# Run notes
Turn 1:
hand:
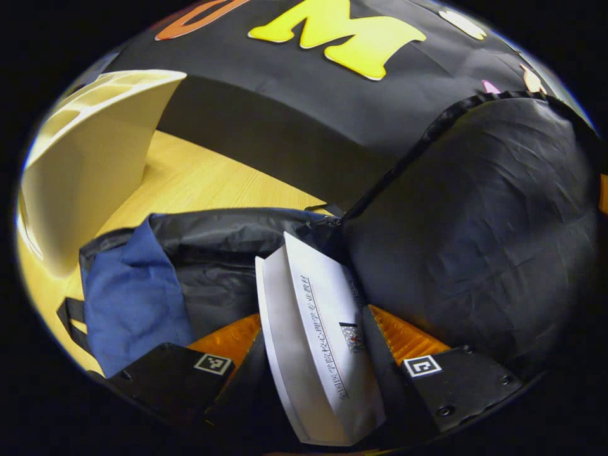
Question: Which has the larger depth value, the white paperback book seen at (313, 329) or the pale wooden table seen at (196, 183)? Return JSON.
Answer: {"value": "pale wooden table"}

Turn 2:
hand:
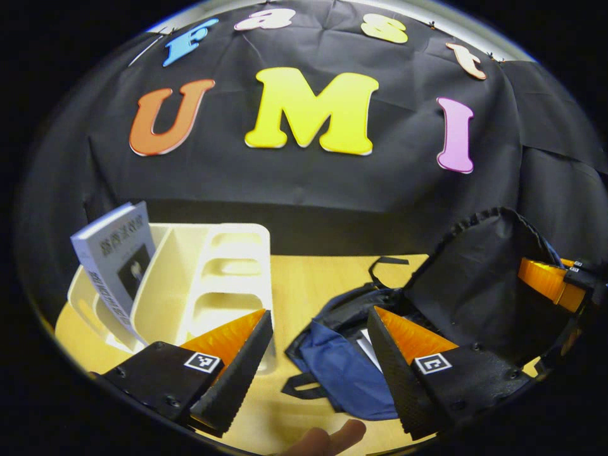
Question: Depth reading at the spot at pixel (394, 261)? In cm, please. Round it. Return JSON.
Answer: {"value_cm": 58}

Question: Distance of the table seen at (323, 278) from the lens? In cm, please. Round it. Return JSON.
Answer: {"value_cm": 50}

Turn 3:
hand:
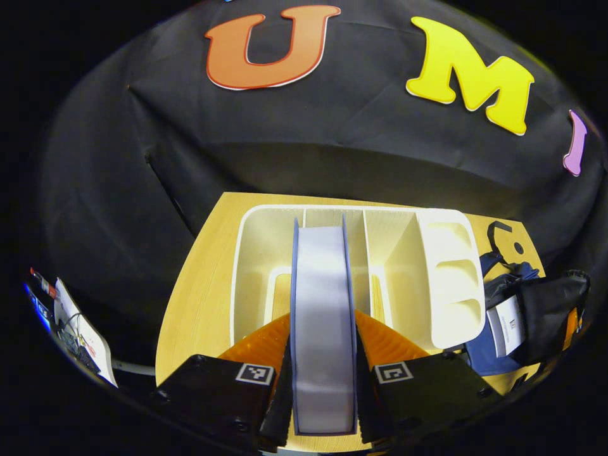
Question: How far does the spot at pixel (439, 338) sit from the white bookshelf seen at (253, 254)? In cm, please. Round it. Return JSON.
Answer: {"value_cm": 28}

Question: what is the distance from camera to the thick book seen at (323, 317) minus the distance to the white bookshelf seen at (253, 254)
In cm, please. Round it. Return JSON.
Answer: {"value_cm": -16}

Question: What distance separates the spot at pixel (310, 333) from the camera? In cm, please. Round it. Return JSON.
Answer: {"value_cm": 11}

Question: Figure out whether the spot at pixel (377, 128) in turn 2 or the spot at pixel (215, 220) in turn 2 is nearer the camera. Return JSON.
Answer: {"value": "spot at pixel (377, 128) in turn 2"}

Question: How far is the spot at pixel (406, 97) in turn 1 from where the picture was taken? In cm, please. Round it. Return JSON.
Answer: {"value_cm": 31}

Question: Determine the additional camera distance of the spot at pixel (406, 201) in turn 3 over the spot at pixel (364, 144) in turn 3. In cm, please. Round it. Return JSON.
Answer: {"value_cm": 11}

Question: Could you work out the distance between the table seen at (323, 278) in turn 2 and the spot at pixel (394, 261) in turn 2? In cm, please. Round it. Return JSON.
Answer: {"value_cm": 25}

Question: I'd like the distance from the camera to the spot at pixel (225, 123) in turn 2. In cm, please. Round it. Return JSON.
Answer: {"value_cm": 45}

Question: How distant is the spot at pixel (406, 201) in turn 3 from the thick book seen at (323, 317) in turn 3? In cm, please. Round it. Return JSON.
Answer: {"value_cm": 49}

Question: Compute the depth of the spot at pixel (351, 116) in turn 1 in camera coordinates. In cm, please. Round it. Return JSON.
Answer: {"value_cm": 35}

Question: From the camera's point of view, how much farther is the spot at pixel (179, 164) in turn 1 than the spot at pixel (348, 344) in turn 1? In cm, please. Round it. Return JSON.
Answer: {"value_cm": 21}

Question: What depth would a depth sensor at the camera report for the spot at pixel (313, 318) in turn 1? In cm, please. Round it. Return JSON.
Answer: {"value_cm": 10}

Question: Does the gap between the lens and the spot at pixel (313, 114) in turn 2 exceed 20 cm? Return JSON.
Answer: {"value": true}

